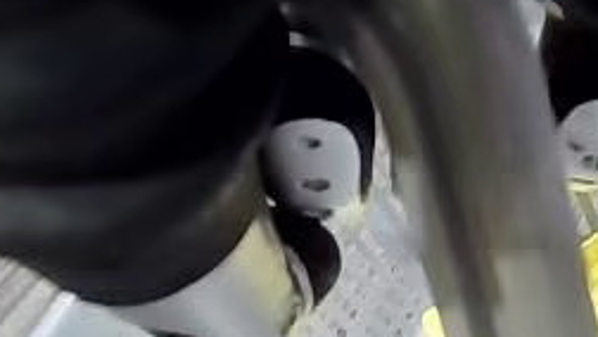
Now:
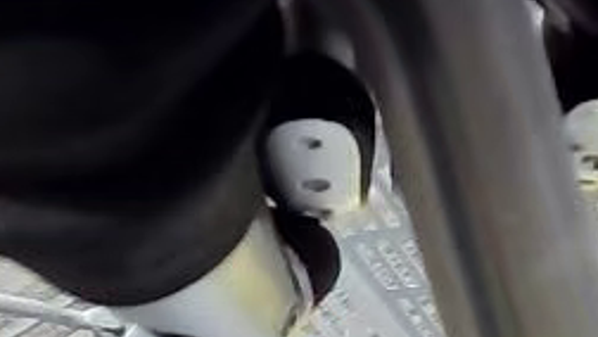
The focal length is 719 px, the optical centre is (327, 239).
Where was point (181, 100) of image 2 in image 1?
on the gripper
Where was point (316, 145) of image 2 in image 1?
on the gripper
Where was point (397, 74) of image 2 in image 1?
on the gripper
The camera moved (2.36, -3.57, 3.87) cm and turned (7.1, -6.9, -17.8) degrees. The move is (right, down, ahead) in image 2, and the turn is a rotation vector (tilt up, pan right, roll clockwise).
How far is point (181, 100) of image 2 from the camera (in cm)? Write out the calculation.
Same point in image 1: it moves with the camera, so can't triangulate
Depth by eye ~ 6.7 cm
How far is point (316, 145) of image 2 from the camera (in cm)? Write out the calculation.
Same point in image 1: it moves with the camera, so can't triangulate
Depth by eye ~ 9.4 cm
